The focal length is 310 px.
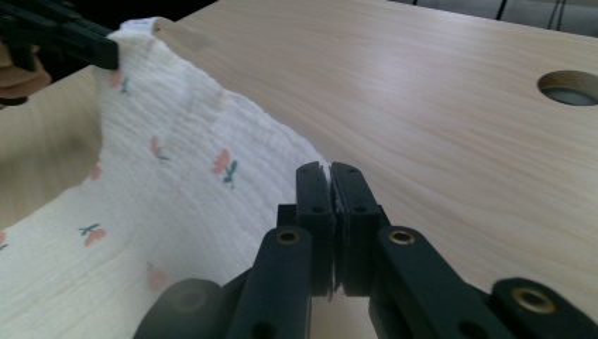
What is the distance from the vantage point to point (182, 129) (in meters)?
0.212

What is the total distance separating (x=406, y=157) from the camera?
23.7cm

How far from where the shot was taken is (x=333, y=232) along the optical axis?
0.250 ft

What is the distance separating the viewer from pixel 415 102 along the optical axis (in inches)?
10.93

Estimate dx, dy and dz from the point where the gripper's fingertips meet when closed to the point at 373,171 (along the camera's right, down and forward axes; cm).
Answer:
(4.8, -0.5, 12.2)

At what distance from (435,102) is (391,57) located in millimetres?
90

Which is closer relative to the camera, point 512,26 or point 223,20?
point 512,26

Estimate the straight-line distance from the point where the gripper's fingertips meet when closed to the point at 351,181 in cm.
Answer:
2.2

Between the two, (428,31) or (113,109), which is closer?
(113,109)

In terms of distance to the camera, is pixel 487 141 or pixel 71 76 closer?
pixel 487 141

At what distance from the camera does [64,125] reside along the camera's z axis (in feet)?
1.249

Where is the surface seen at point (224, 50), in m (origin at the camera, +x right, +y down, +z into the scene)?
(-0.103, -0.167, 0.429)

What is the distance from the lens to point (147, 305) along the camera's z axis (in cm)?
19.5

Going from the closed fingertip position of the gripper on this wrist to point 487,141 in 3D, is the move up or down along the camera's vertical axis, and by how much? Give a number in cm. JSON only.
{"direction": "up", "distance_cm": 2.7}

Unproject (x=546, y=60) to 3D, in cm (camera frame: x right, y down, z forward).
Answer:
(22.9, -10.0, 28.0)

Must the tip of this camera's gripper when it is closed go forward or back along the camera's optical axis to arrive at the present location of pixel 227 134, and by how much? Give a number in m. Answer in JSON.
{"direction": "forward", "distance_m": 0.069}

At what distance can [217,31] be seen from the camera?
0.477 meters

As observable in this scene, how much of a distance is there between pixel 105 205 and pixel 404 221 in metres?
0.244

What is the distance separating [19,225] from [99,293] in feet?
0.441

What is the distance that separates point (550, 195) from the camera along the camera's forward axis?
19.4cm

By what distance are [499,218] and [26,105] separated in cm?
59.0

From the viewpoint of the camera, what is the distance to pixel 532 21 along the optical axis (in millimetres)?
1470

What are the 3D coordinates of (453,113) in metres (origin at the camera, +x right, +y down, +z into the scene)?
(0.131, -0.047, 0.258)

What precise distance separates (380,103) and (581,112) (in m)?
0.151

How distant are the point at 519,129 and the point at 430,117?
0.212ft

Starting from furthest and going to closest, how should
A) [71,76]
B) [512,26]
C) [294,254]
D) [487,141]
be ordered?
[71,76]
[512,26]
[487,141]
[294,254]

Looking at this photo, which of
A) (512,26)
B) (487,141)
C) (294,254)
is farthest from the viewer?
(512,26)
